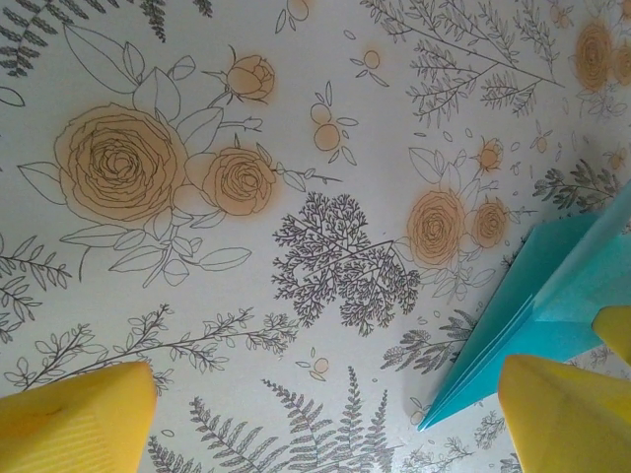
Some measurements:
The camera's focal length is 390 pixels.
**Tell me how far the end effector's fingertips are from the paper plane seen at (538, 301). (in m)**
Around 0.18 meters

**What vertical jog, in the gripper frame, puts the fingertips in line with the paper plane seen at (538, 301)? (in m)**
Down by 0.06 meters

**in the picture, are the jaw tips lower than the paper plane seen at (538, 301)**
Yes

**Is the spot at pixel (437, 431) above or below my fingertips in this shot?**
Below

